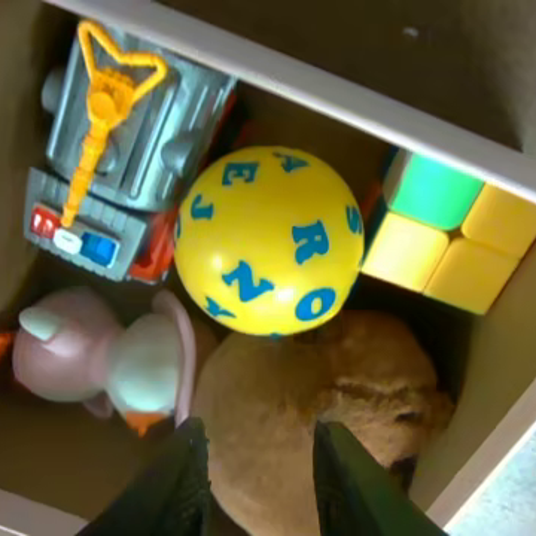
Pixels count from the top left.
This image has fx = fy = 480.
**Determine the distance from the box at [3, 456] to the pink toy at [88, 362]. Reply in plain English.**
Best guess: 4.9 cm.

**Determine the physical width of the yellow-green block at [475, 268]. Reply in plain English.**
2.4 cm, roughly.

